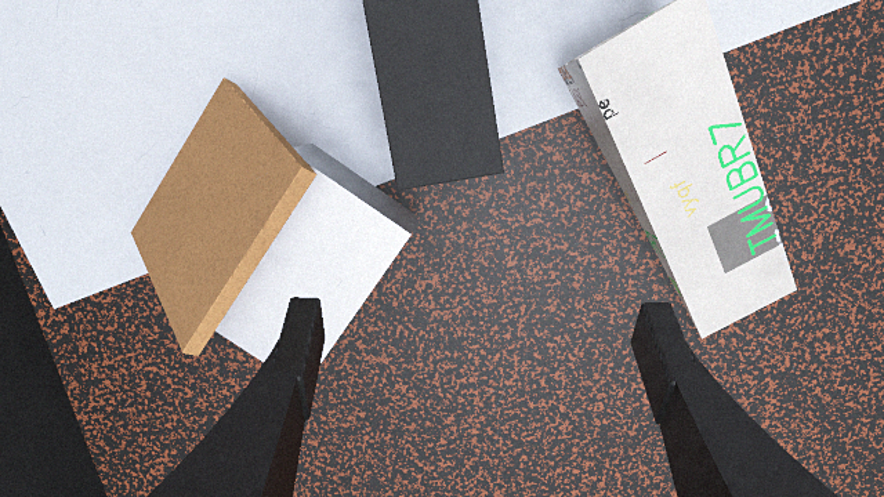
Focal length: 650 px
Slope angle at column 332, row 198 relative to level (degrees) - 0 deg
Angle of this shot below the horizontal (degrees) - 78 deg
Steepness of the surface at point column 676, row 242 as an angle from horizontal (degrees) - 20 deg
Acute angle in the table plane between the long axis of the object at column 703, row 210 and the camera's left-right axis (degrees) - 60 deg
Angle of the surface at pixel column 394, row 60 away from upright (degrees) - 90 deg
